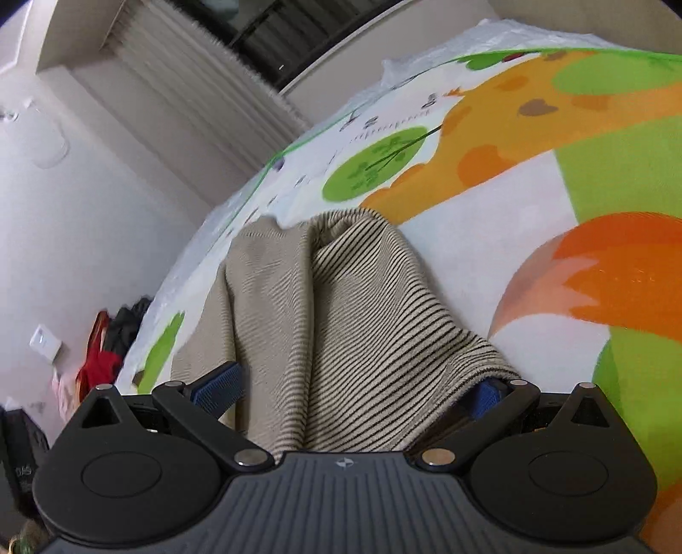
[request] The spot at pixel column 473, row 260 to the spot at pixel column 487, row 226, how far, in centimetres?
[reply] 2.4cm
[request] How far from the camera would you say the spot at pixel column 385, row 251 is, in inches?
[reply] 8.4in
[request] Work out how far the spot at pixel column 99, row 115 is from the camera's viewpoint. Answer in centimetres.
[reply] 141.6cm
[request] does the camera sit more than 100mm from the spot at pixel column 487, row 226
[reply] yes
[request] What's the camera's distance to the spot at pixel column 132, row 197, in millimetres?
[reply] 1567mm
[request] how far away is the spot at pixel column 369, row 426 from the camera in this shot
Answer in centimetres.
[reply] 13.9cm
